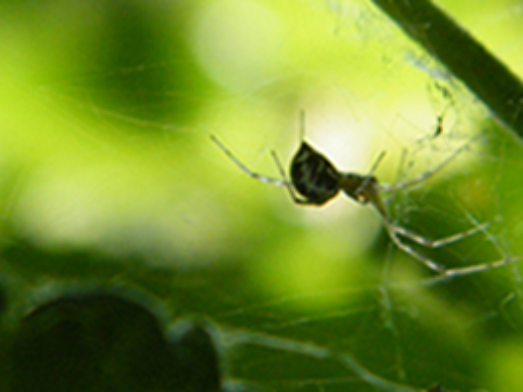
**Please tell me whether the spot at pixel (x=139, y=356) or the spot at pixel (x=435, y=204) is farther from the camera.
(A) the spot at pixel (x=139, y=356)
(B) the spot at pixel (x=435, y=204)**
B

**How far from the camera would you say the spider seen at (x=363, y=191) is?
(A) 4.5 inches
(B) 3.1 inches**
B

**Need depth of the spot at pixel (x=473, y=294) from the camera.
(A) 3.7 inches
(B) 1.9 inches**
A

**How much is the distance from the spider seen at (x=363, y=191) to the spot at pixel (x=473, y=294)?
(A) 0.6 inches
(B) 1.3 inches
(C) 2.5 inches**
A

